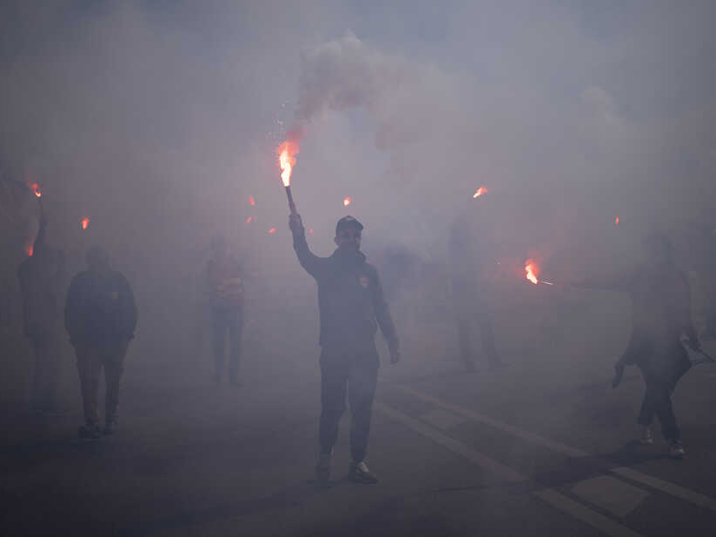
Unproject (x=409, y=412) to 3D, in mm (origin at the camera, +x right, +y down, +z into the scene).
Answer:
(543, 1518, 5782)

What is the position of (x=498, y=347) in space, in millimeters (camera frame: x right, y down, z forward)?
(2478, 1393, 9734)

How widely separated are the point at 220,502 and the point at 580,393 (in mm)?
4325

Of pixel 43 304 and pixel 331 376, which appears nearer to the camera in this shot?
pixel 331 376

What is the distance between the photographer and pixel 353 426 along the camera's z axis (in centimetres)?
403

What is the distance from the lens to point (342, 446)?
15.9 feet

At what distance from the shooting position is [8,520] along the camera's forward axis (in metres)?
3.42

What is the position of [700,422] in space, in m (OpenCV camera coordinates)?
(3.11, 1.40, 5.03)

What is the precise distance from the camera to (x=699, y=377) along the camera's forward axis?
6800 millimetres

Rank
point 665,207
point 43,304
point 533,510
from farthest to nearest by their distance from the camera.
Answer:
point 665,207, point 43,304, point 533,510

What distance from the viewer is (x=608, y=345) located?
9.25 m

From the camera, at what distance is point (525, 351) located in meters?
9.11

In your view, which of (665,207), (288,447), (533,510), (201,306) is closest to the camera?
(533,510)

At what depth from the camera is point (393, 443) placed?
480cm

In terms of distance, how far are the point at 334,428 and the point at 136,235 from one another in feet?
62.1

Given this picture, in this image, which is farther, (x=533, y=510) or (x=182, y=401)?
(x=182, y=401)

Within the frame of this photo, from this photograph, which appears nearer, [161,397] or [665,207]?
[161,397]

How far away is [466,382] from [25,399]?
18.4 ft

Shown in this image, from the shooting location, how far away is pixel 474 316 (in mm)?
8069

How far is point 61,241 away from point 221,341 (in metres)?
12.7

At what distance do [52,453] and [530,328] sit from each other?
944 cm

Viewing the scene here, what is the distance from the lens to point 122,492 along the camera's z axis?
150 inches

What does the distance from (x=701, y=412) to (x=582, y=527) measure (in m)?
2.96
